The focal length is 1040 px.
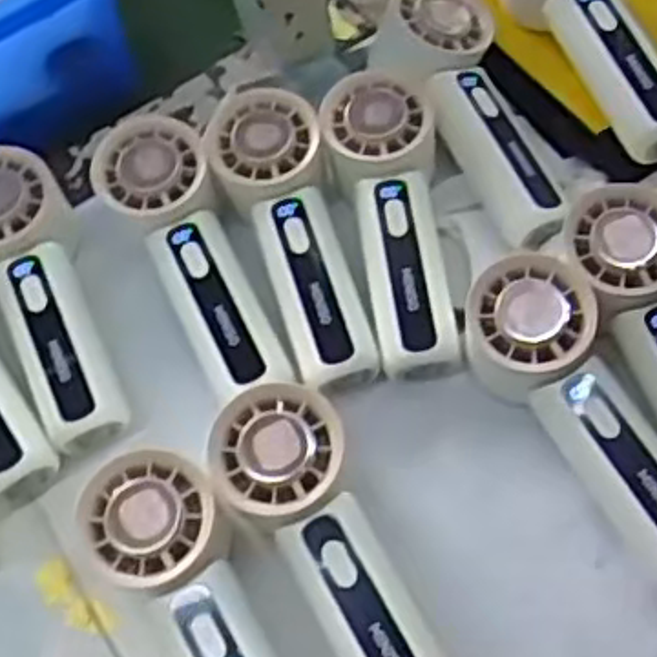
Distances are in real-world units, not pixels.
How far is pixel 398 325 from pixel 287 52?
0.204 m

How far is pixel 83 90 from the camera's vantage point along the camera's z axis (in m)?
0.606

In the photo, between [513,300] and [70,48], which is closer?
[513,300]

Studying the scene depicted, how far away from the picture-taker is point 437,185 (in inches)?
22.32

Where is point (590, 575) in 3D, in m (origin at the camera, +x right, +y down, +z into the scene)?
(0.116, 0.109, 0.457)

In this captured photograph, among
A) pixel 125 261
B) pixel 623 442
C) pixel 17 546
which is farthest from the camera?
pixel 125 261

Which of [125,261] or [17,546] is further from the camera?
[125,261]

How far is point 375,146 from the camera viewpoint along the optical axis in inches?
20.72

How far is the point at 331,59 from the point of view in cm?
60.8

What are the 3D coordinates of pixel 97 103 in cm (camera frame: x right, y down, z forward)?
(-13.4, -13.2, 61.5)

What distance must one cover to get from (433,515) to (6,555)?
196mm

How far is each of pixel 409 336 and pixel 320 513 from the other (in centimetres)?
9.7

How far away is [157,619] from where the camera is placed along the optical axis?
457mm

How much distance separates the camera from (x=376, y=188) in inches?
20.61

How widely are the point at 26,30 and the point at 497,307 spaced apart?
0.288 m

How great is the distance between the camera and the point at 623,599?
1.471 feet

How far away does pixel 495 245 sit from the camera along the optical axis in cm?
54.0

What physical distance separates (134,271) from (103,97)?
0.443 feet

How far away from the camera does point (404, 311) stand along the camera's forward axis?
19.57 inches

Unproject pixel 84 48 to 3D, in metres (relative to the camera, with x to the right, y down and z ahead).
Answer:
(-0.136, -0.158, 0.590)

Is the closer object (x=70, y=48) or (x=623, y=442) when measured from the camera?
(x=623, y=442)

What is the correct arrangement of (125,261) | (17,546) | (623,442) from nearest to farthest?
1. (623,442)
2. (17,546)
3. (125,261)

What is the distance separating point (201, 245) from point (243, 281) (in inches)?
1.15
